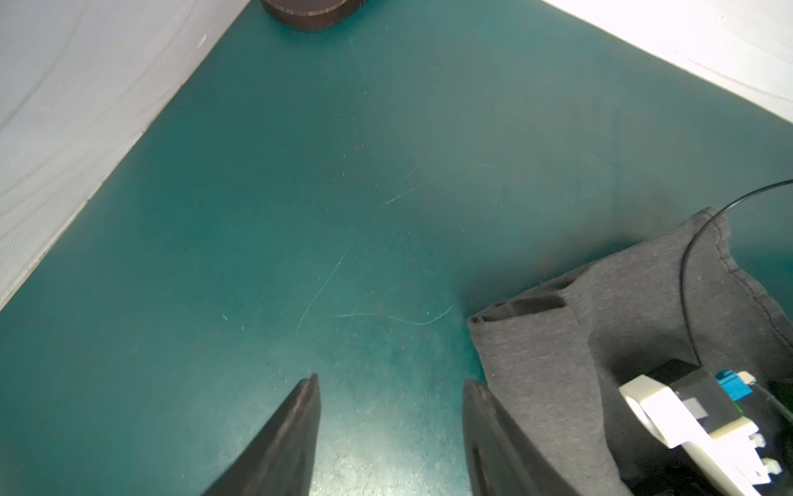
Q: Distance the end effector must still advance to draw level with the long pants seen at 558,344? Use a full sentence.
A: In the gripper's forward direction, the gap from the tips to the long pants seen at 558,344 measures 8.6 cm.
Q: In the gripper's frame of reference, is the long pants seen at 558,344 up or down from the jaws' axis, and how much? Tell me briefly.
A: It's 6.3 cm down in the gripper's frame.
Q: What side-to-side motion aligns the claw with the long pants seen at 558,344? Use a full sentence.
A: The side-to-side move that centers the gripper on the long pants seen at 558,344 is 11.8 cm to the right.
